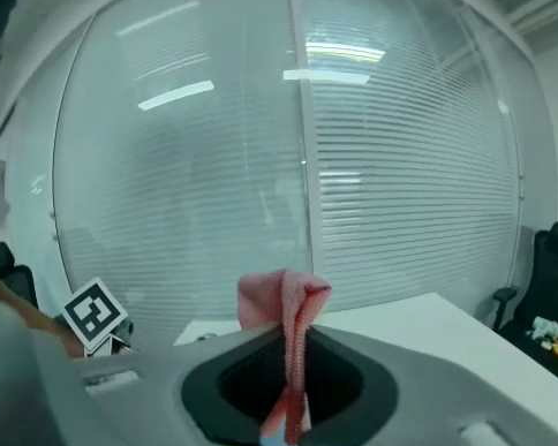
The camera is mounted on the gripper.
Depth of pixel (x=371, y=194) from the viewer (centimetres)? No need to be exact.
It's roughly 43 centimetres from the lens.
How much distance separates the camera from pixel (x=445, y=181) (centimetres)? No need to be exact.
The camera is 41 centimetres from pixel (x=445, y=181).
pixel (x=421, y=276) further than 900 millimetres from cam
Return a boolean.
False
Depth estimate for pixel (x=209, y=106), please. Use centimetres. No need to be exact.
Roughly 43 centimetres.
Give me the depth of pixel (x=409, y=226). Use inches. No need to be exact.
Looks like 17 inches.
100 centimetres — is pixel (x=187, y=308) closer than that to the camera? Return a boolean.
True
